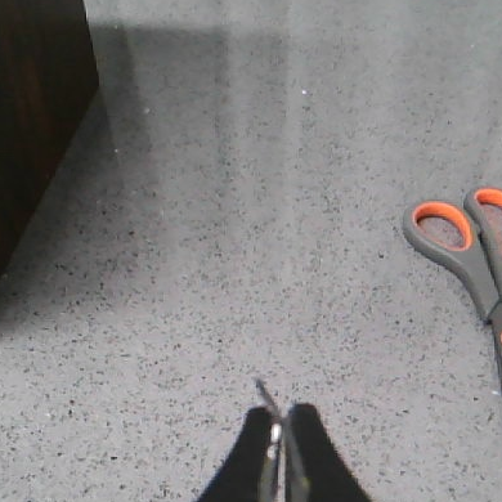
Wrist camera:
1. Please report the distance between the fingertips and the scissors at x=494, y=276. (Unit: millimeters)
~259 millimetres
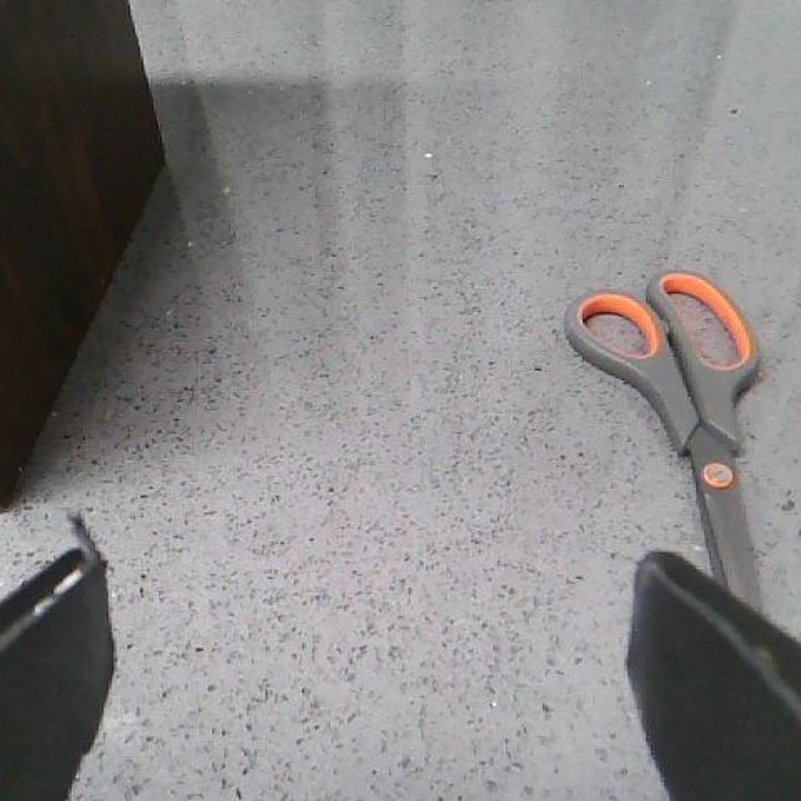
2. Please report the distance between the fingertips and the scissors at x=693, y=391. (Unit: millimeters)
~256 millimetres
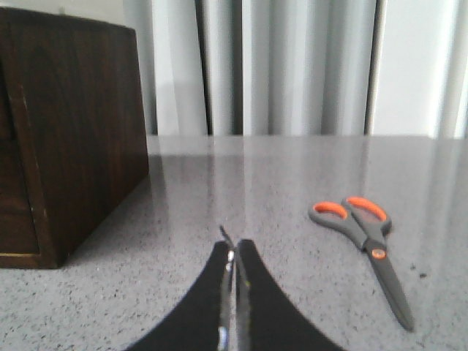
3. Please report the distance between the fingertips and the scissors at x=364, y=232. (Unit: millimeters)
~258 millimetres
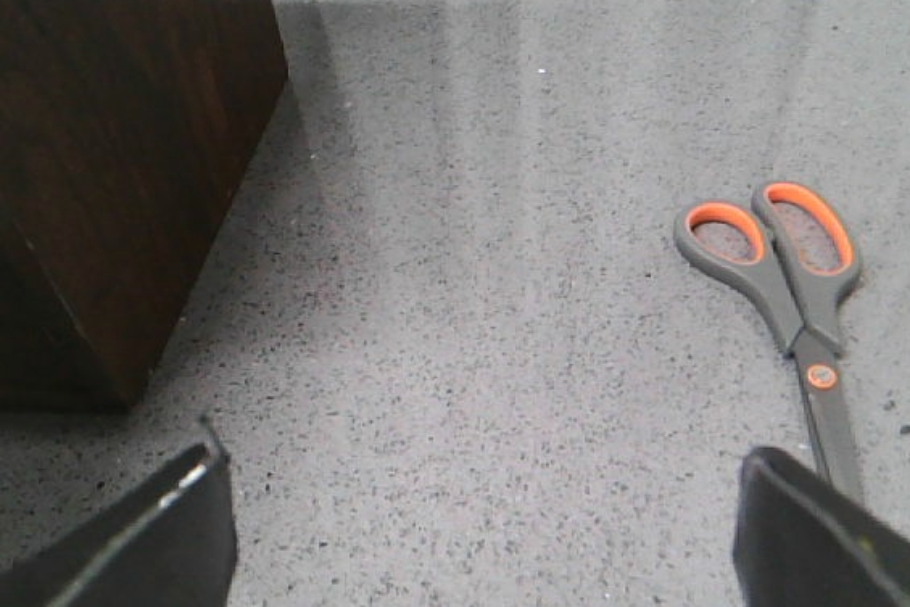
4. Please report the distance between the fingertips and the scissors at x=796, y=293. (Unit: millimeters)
~259 millimetres
